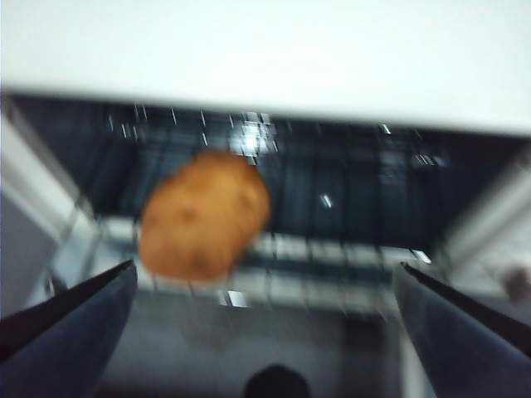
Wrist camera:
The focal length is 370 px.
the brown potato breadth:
78 millimetres
